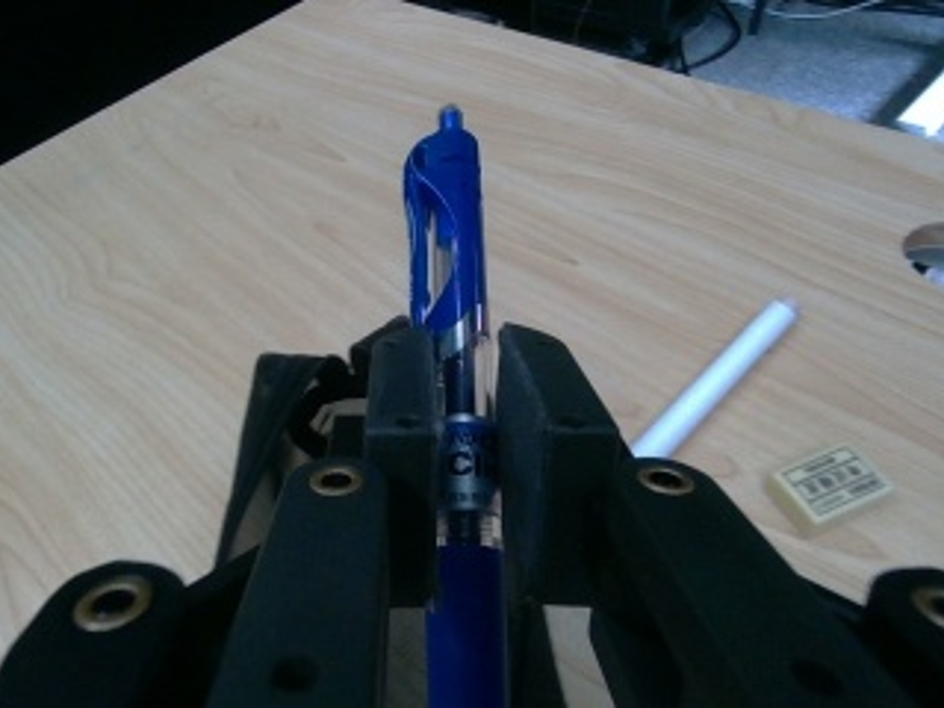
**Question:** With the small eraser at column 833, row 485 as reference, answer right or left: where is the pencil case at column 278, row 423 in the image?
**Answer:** left

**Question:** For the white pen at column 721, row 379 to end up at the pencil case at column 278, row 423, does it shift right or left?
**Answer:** left

